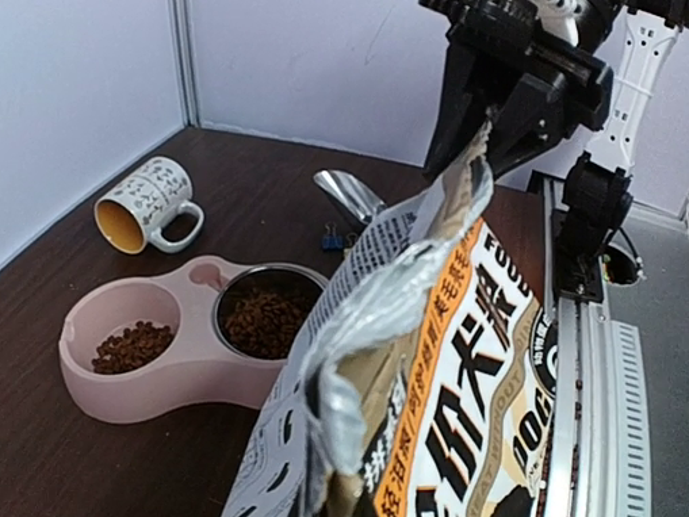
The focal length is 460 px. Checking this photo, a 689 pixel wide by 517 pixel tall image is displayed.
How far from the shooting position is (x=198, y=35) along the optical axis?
2.682 ft

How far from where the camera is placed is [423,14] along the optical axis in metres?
0.66

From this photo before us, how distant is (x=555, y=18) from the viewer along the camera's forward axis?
0.20m

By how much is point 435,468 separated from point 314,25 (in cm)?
76.4

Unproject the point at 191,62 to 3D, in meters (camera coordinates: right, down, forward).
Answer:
(-0.315, -0.407, 0.852)

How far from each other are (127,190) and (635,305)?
0.67 meters

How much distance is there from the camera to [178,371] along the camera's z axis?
0.38 m

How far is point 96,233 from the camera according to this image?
597 millimetres

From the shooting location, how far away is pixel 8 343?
431mm

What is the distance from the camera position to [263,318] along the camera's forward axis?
430 millimetres

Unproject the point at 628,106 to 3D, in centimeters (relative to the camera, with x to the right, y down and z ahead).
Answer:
(33.1, -17.6, 44.1)

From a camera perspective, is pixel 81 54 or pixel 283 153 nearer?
pixel 81 54

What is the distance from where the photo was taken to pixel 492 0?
145 millimetres

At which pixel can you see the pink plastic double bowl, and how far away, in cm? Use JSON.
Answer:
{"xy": [207, 374], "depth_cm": 38.6}

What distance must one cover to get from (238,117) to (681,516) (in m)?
0.96

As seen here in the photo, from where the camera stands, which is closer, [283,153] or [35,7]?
[35,7]

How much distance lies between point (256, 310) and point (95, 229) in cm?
34.1

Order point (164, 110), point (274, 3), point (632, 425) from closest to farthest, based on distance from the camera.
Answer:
1. point (632, 425)
2. point (274, 3)
3. point (164, 110)

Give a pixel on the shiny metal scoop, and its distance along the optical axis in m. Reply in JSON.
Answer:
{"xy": [349, 198], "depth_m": 0.587}
